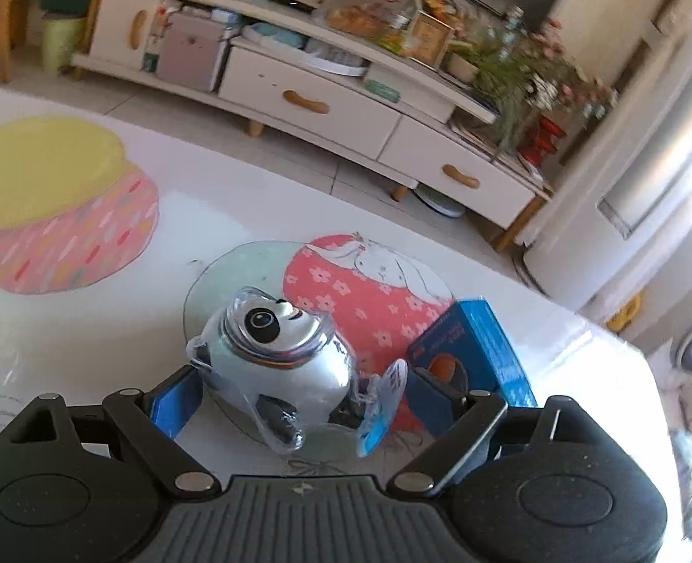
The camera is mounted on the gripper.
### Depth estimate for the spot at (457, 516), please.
Around 5.1cm

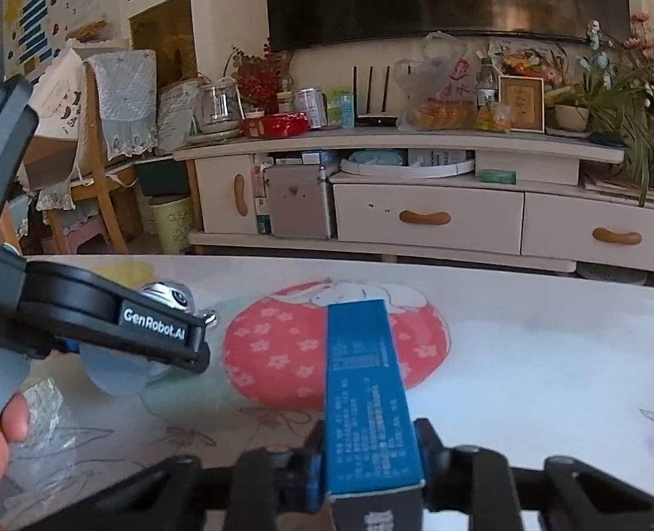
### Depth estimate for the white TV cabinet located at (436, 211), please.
Around 115.7cm

